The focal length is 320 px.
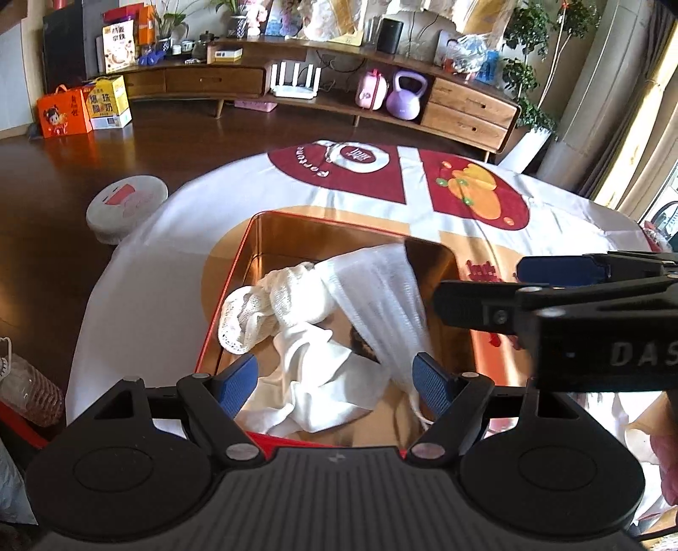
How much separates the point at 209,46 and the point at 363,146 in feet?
4.58

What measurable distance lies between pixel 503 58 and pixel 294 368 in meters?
2.07

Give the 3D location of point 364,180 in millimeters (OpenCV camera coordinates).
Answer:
(41, -147, 440)

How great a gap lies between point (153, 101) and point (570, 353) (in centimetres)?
231.3

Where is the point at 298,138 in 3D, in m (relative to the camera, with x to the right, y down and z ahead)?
(-0.193, -0.747, 1.520)

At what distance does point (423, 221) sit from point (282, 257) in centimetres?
20.3

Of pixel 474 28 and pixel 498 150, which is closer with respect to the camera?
pixel 474 28

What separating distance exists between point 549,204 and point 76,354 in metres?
0.79

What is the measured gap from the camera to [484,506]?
0.134 feet

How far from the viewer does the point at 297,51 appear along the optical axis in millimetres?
1360

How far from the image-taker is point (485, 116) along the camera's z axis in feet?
4.63

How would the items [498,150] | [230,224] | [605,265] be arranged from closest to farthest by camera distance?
1. [605,265]
2. [230,224]
3. [498,150]

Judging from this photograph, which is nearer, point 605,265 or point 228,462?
point 228,462

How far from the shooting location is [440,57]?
1430 mm

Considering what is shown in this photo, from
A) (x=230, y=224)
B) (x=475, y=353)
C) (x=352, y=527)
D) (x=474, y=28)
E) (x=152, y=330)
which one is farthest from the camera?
(x=474, y=28)

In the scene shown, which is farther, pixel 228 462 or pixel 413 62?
pixel 413 62

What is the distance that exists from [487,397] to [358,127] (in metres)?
1.87

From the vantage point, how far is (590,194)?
4.603 ft

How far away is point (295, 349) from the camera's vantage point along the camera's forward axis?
208 millimetres

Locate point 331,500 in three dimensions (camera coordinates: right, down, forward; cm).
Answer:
(-0.1, 3.8, 4.6)

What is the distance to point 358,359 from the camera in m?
0.24

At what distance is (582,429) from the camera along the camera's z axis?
0.172ft

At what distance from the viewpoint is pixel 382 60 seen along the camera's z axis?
1.32 m
